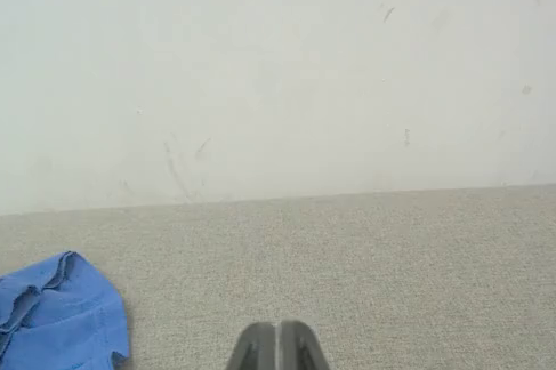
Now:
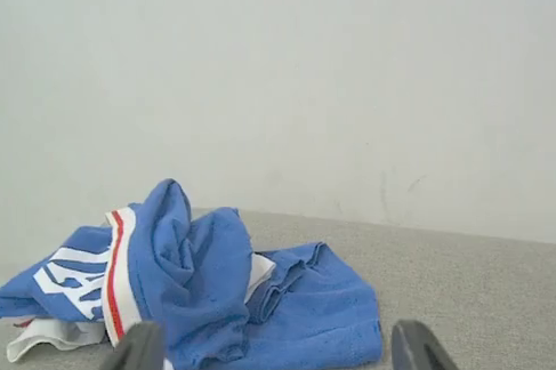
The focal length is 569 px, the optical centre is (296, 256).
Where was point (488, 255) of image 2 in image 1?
[266, 227]
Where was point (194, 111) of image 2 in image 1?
out of view
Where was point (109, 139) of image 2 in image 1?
out of view
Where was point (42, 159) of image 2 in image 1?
out of view
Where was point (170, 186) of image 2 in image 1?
out of view
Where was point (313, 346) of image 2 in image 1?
out of view
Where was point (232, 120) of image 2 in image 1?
out of view
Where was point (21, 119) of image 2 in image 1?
out of view
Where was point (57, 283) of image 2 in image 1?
out of view
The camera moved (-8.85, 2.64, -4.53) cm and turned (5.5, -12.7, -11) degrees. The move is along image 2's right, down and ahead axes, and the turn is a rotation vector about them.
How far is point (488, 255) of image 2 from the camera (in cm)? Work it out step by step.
Same point in image 1: (266, 227)
Lens distortion: small
Corrected for the turn = (266, 227) rotated by (-5.5, 12.7, 11) degrees = (393, 289)
Shift in x = 393 − 488 = -95 px
Pixels from centre = 393 − 296 = 97 px
Depth = (focal length × move right − pixels from centre × move ahead) ÷ shift = (569 × (-8.85) − 97 × (-4.53)) ÷ (-95) = (-5035.65 − (-439.41)) ÷ (-95) = -4596.24 ÷ (-95) = 48.4 cm
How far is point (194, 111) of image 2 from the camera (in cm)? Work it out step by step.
Same point in image 1: out of view, so can't triangulate
Depth by eye ≈ 72.6 cm
